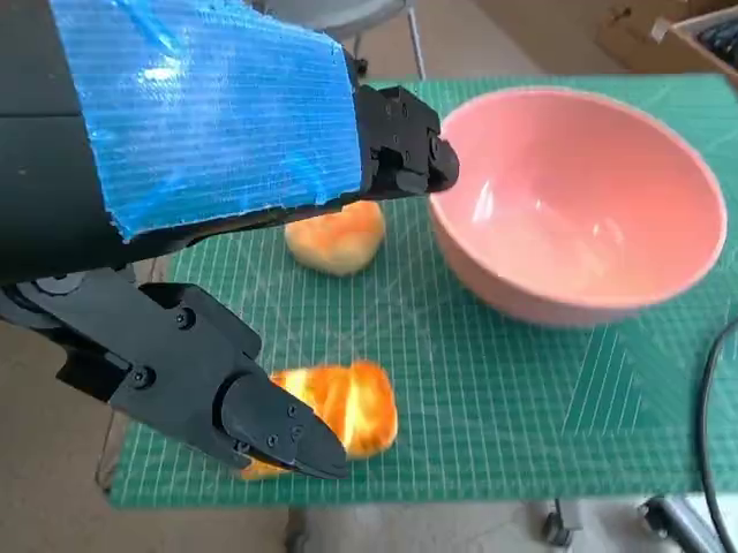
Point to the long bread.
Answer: (339, 410)
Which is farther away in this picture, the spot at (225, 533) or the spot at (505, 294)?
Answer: spot at (225, 533)
